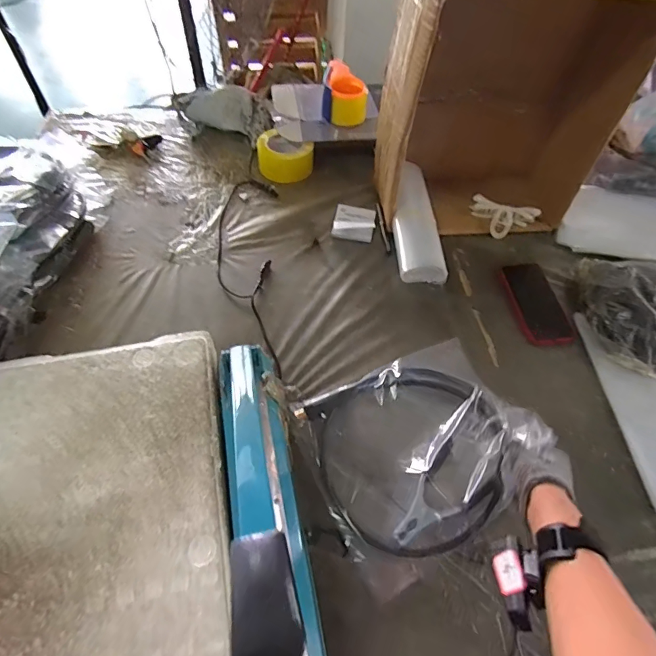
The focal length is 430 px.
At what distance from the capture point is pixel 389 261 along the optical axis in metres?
0.781

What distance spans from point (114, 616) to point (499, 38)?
992mm

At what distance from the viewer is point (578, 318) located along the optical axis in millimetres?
723

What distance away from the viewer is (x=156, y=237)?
79.5cm

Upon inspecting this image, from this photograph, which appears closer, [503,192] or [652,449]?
[652,449]

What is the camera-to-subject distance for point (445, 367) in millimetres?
643

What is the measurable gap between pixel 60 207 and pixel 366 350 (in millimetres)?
574

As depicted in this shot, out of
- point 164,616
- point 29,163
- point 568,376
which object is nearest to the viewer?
point 164,616

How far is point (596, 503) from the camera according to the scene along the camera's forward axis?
0.560m

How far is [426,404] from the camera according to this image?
60.6 centimetres

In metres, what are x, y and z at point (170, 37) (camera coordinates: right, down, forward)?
(-0.435, -0.802, 1.189)

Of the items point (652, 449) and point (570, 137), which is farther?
point (570, 137)

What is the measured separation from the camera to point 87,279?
736 mm

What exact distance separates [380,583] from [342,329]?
0.355m

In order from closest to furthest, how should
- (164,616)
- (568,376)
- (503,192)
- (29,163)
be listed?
(164,616) → (568,376) → (29,163) → (503,192)

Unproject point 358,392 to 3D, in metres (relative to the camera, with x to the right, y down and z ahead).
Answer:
(0.044, 0.092, 0.616)

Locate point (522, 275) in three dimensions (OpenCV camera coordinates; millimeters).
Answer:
(355, -95, 786)

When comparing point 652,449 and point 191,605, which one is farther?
point 652,449

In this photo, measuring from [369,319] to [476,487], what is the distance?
301mm

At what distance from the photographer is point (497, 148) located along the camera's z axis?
0.867 m

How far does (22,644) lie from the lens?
39.5cm

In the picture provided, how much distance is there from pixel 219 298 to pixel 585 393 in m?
0.590

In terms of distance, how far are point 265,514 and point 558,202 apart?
76.7 centimetres
